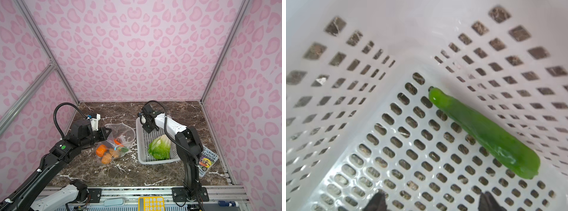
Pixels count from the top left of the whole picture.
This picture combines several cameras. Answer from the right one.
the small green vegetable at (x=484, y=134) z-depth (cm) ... 15.2
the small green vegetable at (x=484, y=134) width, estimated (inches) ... 0.7
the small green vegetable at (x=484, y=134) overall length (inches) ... 4.0
